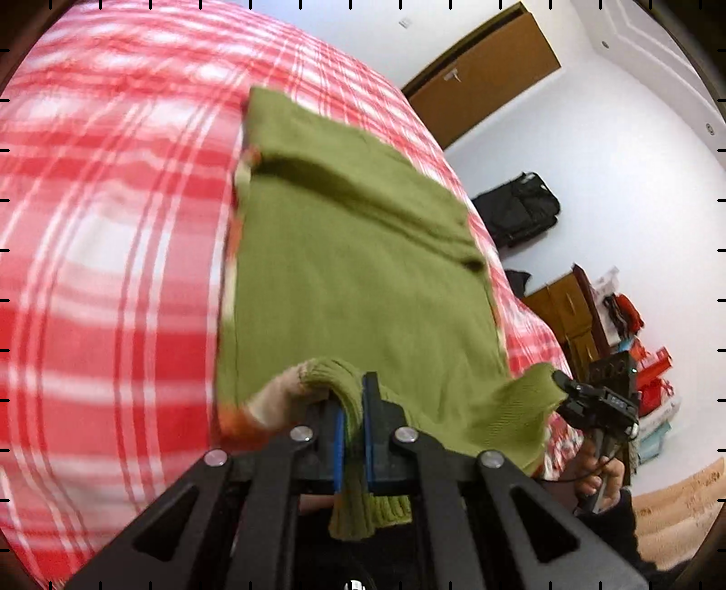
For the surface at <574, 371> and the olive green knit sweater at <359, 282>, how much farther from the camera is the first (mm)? 812 millimeters
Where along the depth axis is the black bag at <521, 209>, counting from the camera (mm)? 1734 millimeters
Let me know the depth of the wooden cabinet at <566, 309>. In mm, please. 1101 millimeters
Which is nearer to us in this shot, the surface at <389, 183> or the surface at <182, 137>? the surface at <182, 137>
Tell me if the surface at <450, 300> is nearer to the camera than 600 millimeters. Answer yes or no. yes
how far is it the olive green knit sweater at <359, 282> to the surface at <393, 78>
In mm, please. 2493 millimeters
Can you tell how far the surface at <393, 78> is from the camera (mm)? 1745 millimeters
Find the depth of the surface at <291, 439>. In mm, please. 76 millimeters
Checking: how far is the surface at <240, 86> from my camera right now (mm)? 263 millimeters
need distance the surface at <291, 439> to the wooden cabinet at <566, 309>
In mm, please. 1490 millimeters
